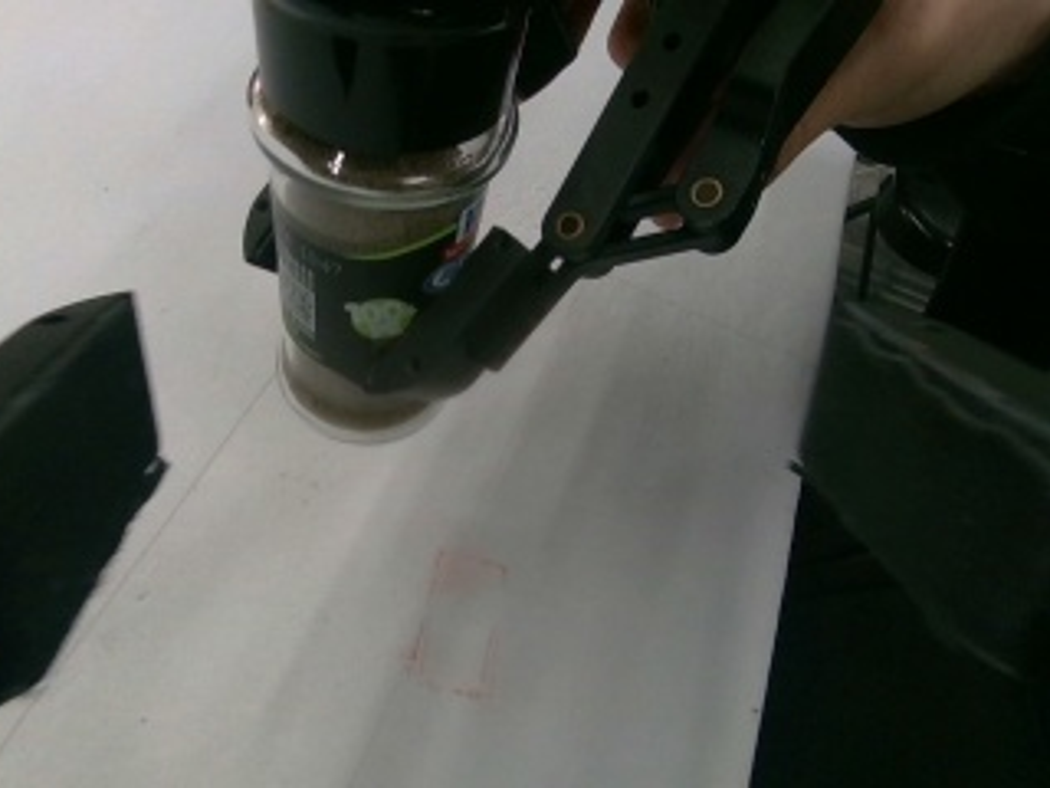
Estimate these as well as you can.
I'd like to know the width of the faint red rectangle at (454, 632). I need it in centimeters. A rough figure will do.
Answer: Close to 2 cm.
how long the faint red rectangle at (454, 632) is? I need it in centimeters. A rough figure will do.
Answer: It's 5 cm long.
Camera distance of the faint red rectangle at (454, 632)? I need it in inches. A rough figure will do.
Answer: The camera is 9 in from the faint red rectangle at (454, 632).
